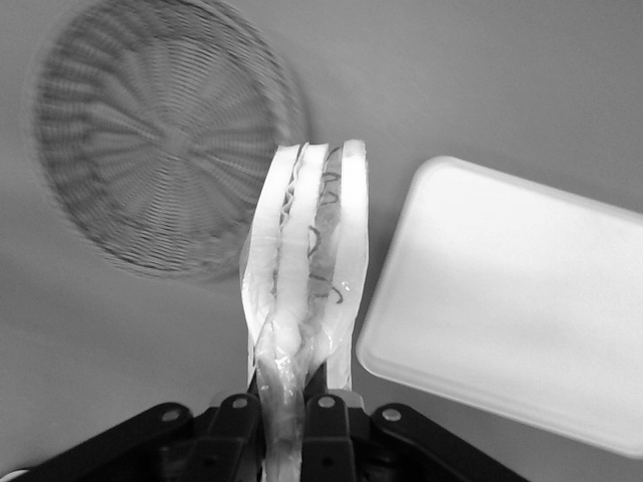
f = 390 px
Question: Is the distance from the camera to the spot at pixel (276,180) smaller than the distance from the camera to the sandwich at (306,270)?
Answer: no

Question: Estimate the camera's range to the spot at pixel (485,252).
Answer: 0.431 m

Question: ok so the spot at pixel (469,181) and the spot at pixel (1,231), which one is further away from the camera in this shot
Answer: the spot at pixel (1,231)

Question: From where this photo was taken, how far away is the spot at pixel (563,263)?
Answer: 0.425 m

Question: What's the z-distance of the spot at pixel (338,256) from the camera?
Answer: 0.157 m

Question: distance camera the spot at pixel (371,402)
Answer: 0.488 m

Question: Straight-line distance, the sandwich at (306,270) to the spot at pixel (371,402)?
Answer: 0.390 m

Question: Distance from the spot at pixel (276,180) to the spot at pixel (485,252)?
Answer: 0.322 m

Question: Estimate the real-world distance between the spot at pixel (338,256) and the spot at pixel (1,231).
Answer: 0.528 m

